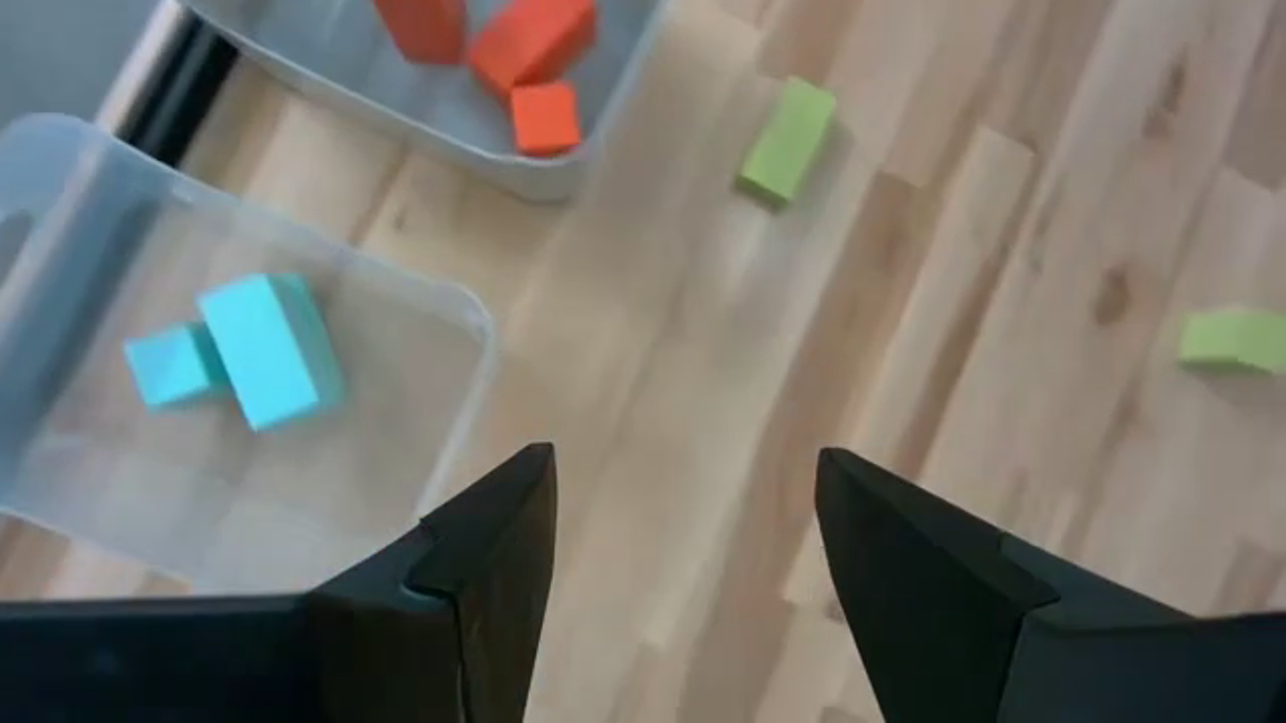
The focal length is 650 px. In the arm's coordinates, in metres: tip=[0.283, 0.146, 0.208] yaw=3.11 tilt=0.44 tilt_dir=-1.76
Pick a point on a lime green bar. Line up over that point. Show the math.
Lime green bar: pixel (784, 153)
Spot straight below the gripper: (637, 442)
Offset right in the picture ≈ 0.074 m
Offset up in the picture ≈ 0.145 m
Picture right, in the arm's axes = (cos(yaw), sin(yaw)) = (cos(3.11), sin(3.11)) = (-1.000, 0.032)
Picture up, in the arm's axes = (-sin(yaw), cos(yaw)) = (-0.032, -1.000)
Move = offset right × picture right + offset up × picture up = 0.074 × (-1.000, 0.032) + 0.145 × (-0.032, -1.000) = (-0.079, -0.143) m
Target = tip + move = (0.283, 0.146) + (-0.079, -0.143) = (0.204, 0.003) m
Length of the move = √((-0.079)² + (-0.143)²) = 0.163 m
Lined up before the move (within 0.02 m)? 0.163 ≥ 0.02, so no
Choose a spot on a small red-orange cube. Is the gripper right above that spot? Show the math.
Small red-orange cube: pixel (543, 103)
Spot straight below the gripper: (637, 442)
Offset right in the picture ≈ -0.045 m
Offset up in the picture ≈ 0.158 m
Picture right, in the arm's axes = (cos(yaw), sin(yaw)) = (cos(3.11), sin(3.11)) = (-1.000, 0.032)
Picture up, in the arm's axes = (-sin(yaw), cos(yaw)) = (-0.032, -1.000)
Move = offset right × picture right + offset up × picture up = -0.045 × (-1.000, 0.032) + 0.158 × (-0.032, -1.000) = (0.040, -0.159) m
Target = tip + move = (0.283, 0.146) + (0.040, -0.159) = (0.323, -0.013) m
Length of the move = √(0.040² + (-0.159)²) = 0.164 m
Lined up (within 0.02 m)? 0.164 ≥ 0.02, so no
